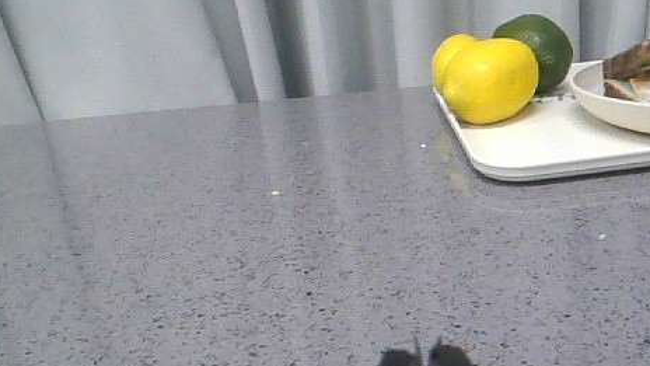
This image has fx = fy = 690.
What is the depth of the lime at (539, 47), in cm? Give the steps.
Physical size ~ 6.6 cm
Endpoints: (516, 17), (563, 77)
Apparent size = sqrt((563 - 516)**2 + (77 - 17)**2) = 76 px
Distance from the camera = focal length * physical size / apparent size = 690 * 6.6 / 76 = 59.9 cm
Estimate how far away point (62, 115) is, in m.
0.694
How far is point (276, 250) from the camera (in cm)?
36.5
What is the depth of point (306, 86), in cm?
71.6
